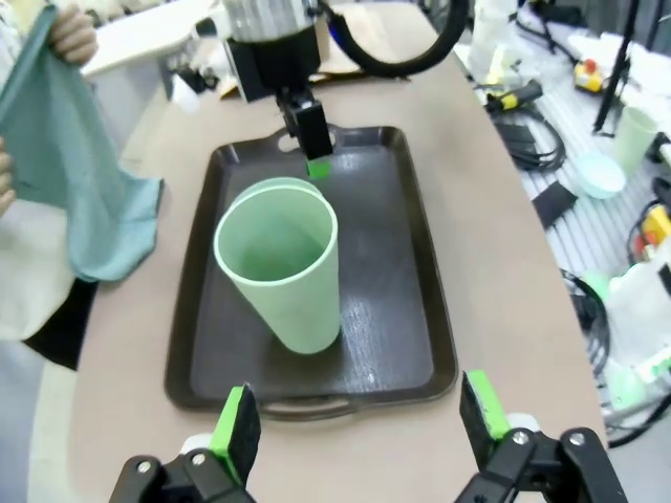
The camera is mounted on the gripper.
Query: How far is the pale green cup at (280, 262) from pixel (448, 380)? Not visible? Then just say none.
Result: 189 millimetres
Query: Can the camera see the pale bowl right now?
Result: yes
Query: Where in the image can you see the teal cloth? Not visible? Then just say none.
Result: (63, 177)
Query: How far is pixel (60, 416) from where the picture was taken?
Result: 1248 millimetres
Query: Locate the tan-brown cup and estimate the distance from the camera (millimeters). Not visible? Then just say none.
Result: none
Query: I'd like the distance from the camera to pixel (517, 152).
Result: 709 millimetres
